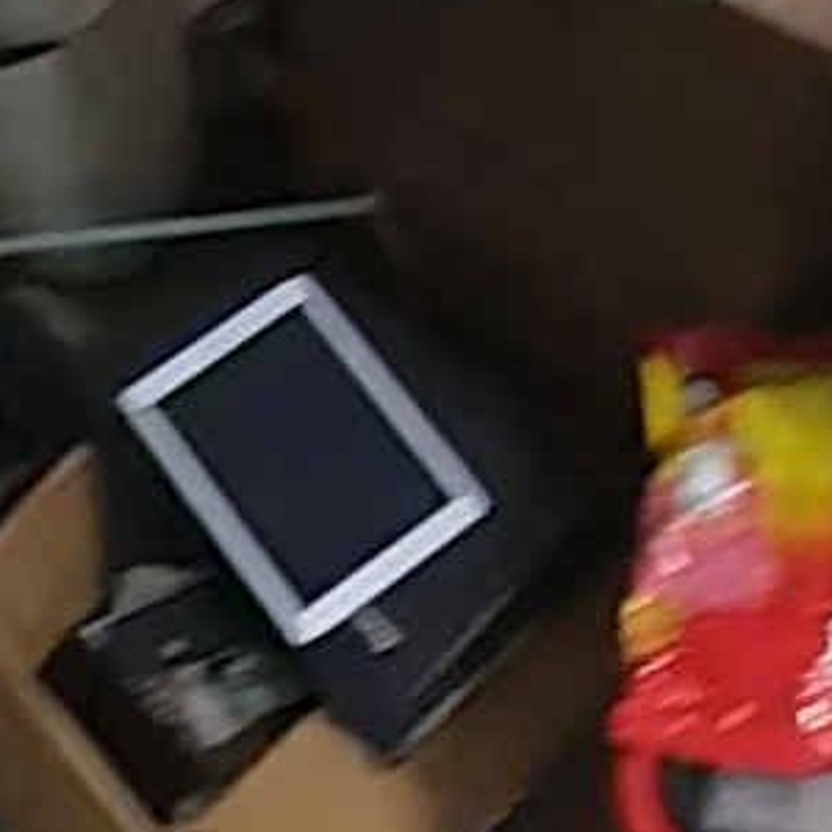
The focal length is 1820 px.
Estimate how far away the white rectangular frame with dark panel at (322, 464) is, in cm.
133.3
